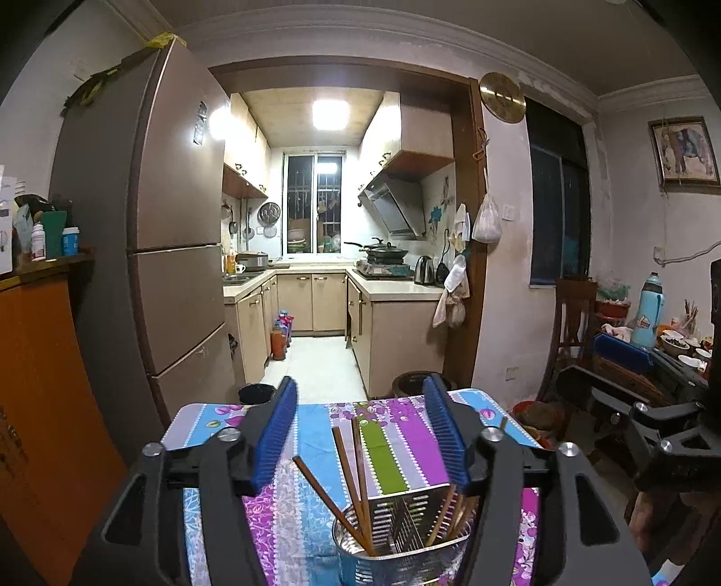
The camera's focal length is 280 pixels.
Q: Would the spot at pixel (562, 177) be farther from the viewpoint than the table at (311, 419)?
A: yep
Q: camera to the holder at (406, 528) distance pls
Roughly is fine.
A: approximately 24 cm
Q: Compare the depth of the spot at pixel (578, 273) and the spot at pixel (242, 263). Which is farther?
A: the spot at pixel (242, 263)
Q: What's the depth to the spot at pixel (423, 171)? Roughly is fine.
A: approximately 190 cm
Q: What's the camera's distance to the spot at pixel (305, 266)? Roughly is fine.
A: approximately 312 cm
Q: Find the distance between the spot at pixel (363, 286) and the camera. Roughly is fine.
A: approximately 186 cm
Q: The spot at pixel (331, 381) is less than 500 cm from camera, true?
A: yep
